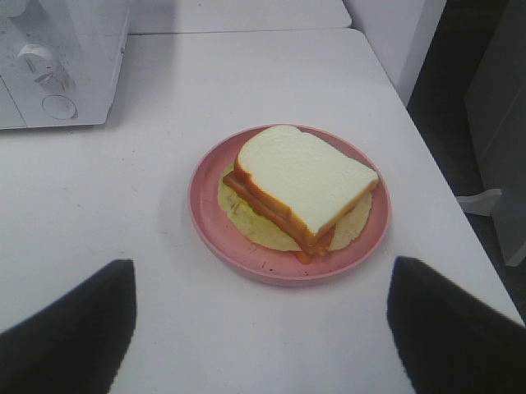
Relative to my fingers, the sandwich is on my right.
The camera's distance to the pink plate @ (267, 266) comes out to three hundred ninety-five millimetres.
The distance from the camera to the sandwich is four hundred seven millimetres.
